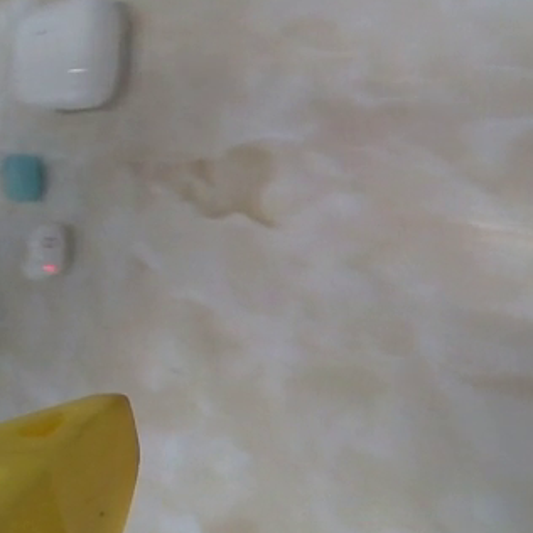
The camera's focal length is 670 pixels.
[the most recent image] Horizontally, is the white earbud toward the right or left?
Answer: Left.
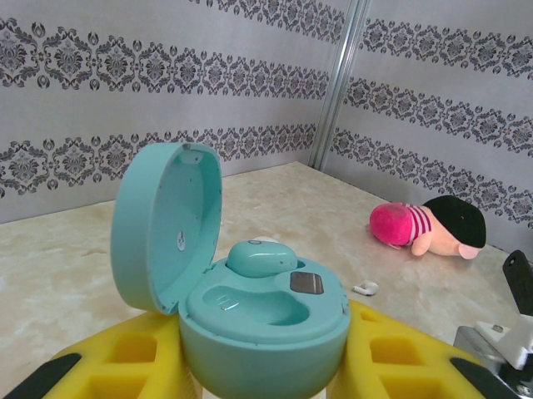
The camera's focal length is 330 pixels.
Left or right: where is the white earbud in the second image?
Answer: Right.
